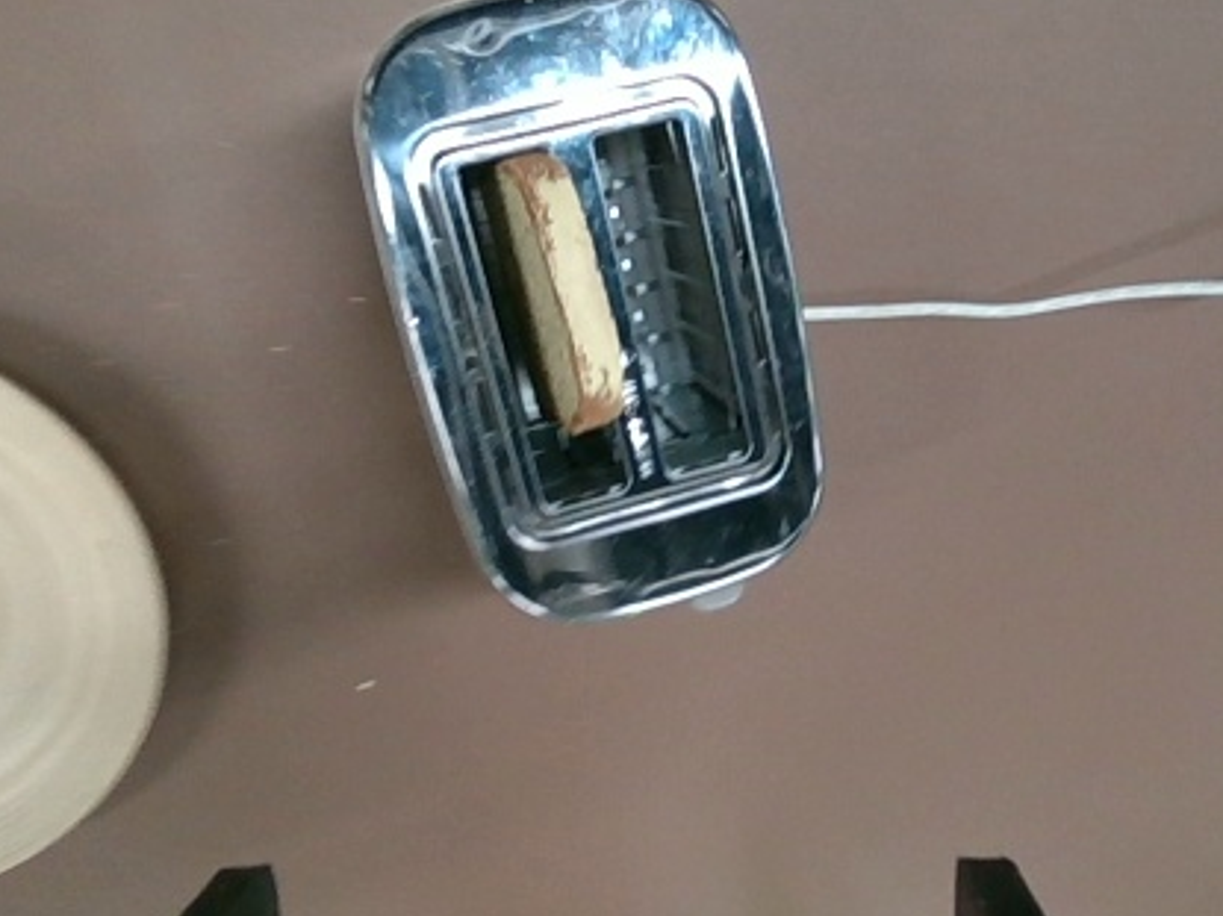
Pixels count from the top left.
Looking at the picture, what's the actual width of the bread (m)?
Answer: 0.032 m wide.
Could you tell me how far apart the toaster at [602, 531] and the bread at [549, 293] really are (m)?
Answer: Roughly 0.102 m in a straight line.
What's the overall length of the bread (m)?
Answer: My estimate is 0.108 m.
